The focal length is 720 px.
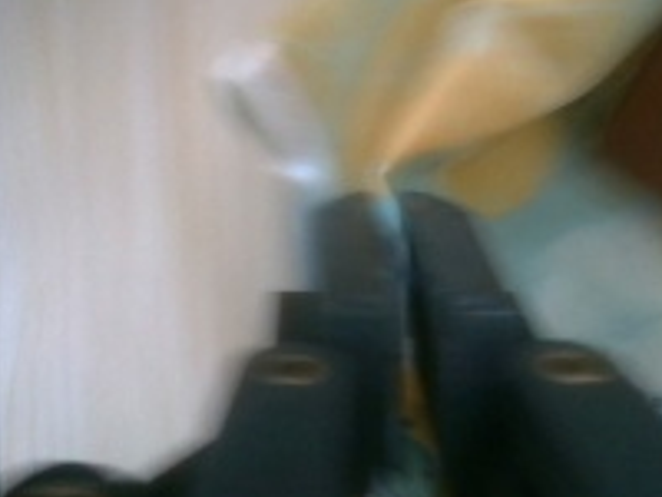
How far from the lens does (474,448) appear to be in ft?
0.258

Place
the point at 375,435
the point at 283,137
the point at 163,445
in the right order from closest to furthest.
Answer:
the point at 375,435, the point at 283,137, the point at 163,445

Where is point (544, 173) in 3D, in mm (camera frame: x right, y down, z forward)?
(51, -18, 171)

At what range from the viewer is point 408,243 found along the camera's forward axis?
0.308 ft

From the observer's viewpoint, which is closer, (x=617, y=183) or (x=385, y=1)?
(x=385, y=1)

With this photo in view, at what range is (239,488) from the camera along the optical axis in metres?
0.056

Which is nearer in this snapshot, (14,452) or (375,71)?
(375,71)

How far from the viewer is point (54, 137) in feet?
0.561

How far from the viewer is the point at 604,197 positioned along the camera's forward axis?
172mm

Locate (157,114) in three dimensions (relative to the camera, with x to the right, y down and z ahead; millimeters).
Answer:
(-42, -32, 171)

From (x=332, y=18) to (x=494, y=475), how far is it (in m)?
0.081

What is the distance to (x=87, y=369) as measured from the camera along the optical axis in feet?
0.503

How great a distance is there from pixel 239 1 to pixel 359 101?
71 mm

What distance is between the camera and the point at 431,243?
0.298ft

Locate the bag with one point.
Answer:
[481, 18]

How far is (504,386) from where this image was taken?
7.3cm

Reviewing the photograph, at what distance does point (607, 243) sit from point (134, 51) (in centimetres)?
12.4

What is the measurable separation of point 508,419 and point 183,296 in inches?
3.86
